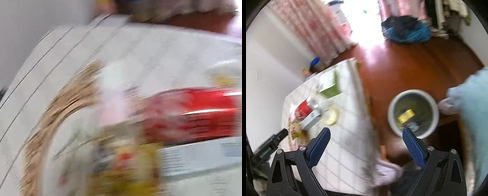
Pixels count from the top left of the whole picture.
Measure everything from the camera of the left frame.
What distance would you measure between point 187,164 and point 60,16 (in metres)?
0.778

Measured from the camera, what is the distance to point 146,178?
21.1 cm

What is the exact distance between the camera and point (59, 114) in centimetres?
32.3

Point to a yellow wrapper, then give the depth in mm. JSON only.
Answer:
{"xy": [133, 175], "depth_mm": 202}

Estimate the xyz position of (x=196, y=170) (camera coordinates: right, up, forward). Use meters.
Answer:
(0.079, -0.077, 0.205)

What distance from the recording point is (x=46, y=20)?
2.316 ft

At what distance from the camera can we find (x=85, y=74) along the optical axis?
1.184 ft

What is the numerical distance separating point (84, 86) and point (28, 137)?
0.122 meters

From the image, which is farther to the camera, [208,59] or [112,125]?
[208,59]

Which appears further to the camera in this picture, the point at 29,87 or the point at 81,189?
the point at 29,87

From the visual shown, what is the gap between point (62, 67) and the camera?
1.260 ft

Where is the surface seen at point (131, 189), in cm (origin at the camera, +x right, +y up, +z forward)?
(0.9, -9.7, 21.0)

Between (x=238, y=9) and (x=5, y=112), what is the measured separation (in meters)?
1.271

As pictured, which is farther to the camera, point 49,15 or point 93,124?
point 49,15

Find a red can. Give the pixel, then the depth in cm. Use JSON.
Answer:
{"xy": [199, 112], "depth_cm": 21.3}

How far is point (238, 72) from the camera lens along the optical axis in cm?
30.9

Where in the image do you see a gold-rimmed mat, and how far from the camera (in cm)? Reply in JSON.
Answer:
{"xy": [57, 157], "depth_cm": 28.1}

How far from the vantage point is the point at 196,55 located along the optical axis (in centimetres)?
34.4

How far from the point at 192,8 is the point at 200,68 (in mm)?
968

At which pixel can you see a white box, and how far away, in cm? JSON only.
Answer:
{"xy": [203, 157], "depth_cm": 21.1}

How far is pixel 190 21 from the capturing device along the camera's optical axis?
108.9 centimetres
